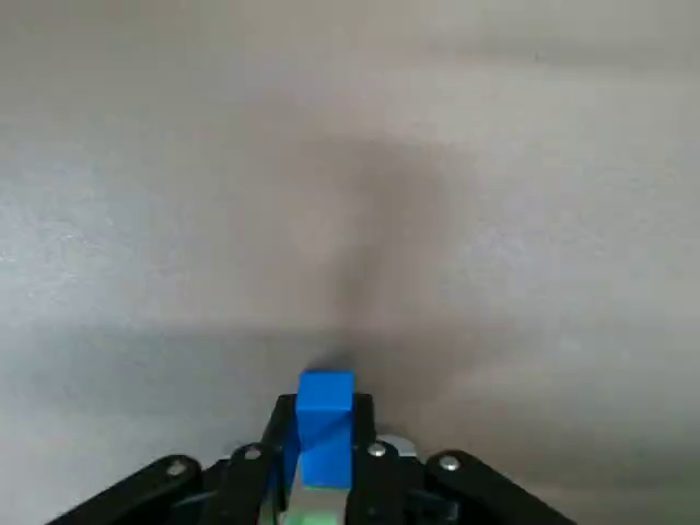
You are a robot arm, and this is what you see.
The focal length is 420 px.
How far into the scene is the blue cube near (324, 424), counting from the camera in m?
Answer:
Roughly 0.139 meters
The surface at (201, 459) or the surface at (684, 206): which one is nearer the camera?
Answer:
The surface at (684, 206)
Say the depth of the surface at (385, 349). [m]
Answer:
Roughly 0.151 meters
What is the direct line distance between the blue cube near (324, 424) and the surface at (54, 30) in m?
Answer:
Roughly 0.138 meters
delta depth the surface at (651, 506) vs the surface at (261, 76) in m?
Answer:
Roughly 0.062 meters
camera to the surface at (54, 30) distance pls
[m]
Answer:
Roughly 0.114 meters
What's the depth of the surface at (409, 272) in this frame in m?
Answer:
Roughly 0.139 meters
